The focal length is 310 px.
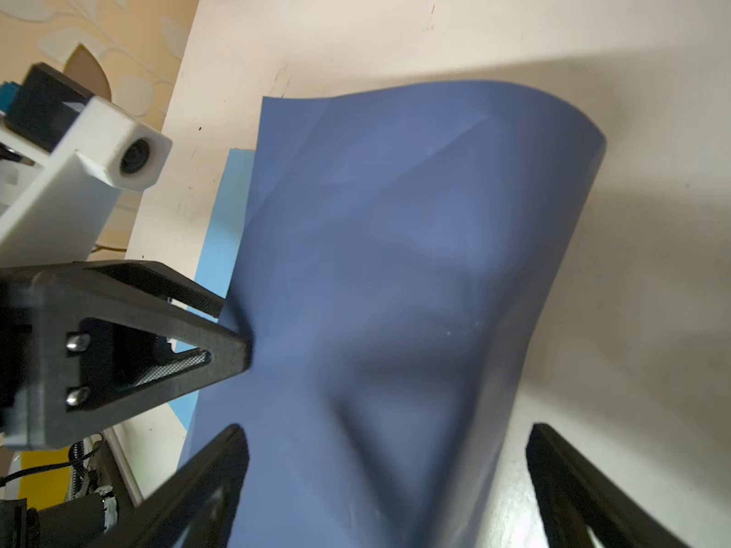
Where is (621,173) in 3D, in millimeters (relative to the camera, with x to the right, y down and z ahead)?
(114, -42, 126)

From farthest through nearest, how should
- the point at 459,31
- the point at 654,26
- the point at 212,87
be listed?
the point at 212,87 → the point at 459,31 → the point at 654,26

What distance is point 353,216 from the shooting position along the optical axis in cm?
12.9

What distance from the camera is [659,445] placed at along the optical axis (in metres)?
0.11

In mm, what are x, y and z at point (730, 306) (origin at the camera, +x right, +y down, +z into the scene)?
(134, 11, 102)

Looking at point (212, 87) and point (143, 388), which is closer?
point (143, 388)

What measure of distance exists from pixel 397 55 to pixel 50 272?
227 mm

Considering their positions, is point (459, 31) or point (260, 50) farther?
point (260, 50)

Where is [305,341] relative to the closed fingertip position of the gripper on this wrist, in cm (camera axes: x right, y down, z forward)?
(-3.2, -2.1, 4.1)

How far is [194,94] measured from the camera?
455 millimetres

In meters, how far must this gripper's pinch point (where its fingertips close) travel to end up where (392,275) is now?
0.05

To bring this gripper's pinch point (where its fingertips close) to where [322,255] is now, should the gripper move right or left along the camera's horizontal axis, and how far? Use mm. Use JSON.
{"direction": "left", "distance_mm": 24}

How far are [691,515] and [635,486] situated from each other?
0.02 m

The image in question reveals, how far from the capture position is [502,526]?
14.0 cm

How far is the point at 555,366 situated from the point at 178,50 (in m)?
0.72

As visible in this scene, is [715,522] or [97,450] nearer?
[715,522]

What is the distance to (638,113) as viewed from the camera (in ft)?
0.41

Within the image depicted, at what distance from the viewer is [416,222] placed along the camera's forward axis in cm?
11.0

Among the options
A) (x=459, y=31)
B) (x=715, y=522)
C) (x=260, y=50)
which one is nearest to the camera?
(x=715, y=522)

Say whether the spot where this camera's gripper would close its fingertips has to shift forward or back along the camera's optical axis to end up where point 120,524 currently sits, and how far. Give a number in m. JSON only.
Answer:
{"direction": "back", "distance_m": 0.031}

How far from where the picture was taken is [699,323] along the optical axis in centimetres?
10.7

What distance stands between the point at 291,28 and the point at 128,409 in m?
0.34

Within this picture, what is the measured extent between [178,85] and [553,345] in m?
0.62

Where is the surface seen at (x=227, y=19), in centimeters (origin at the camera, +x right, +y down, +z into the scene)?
(-18.7, -32.6, 42.6)

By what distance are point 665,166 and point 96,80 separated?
0.71 meters

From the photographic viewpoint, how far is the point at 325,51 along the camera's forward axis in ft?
0.91

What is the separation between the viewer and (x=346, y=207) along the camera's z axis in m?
0.13
